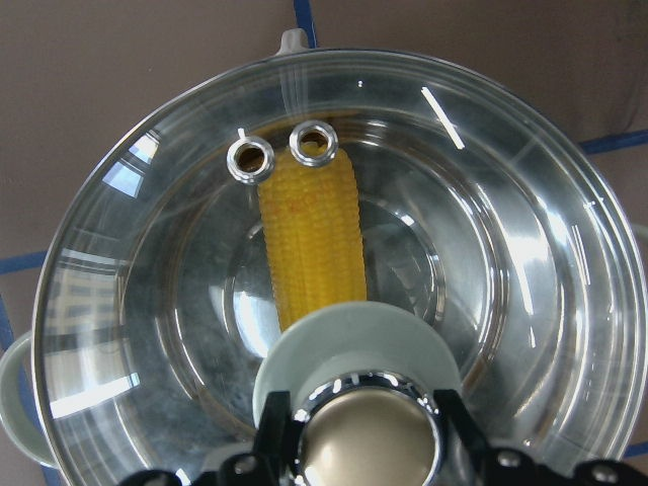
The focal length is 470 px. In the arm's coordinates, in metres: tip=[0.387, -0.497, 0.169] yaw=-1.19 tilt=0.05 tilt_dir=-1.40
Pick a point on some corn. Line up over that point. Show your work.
Corn: pixel (309, 205)
Going straight down, the gripper lands at: (361, 415)
Error right in the image ≈ -0.016 m
Error up in the image ≈ 0.070 m
Image right, in the arm's axes = (cos(yaw), sin(yaw)) = (cos(-1.19), sin(-1.19)) = (0.372, -0.928)
Image up, in the arm's axes = (-sin(yaw), cos(yaw)) = (0.928, 0.372)
Move = error right × image right + error up × image up = -0.016 × (0.372, -0.928) + 0.070 × (0.928, 0.372) = (0.059, 0.041) m
Goal = tip + move = (0.387, -0.497) + (0.059, 0.041) = (0.446, -0.456) m
Length of the move = √(0.059² + 0.041²) = 0.072 m
Lined up before the move (within 0.02 m)? 0.072 ≥ 0.02, so no
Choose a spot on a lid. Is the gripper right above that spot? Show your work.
Lid: pixel (498, 238)
Going straight down, the gripper lands at: (361, 415)
Error right in the image ≈ 0.086 m
Error up in the image ≈ 0.050 m
Image right, in the arm's axes = (cos(yaw), sin(yaw)) = (cos(-1.19), sin(-1.19)) = (0.372, -0.928)
Image up, in the arm's axes = (-sin(yaw), cos(yaw)) = (0.928, 0.372)
Move = error right × image right + error up × image up = 0.086 × (0.372, -0.928) + 0.050 × (0.928, 0.372) = (0.078, -0.061) m
Goal = tip + move = (0.387, -0.497) + (0.078, -0.061) = (0.465, -0.558) m
Length of the move = √(0.078² + (-0.061)²) = 0.099 m
Lined up (within 0.02 m)? 0.099 ≥ 0.02, so no
